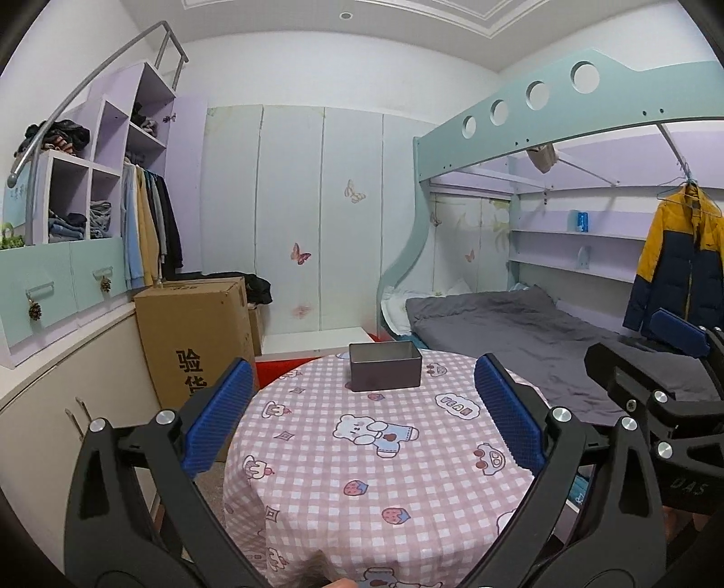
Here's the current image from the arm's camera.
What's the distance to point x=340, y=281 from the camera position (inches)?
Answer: 68.9 inches
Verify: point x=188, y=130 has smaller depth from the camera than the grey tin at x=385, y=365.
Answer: no
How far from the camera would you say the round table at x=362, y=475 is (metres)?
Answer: 0.302 metres
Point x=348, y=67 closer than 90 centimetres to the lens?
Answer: no
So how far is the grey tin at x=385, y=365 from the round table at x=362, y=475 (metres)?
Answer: 0.237 metres
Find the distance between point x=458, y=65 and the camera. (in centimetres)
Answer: 175.9 centimetres
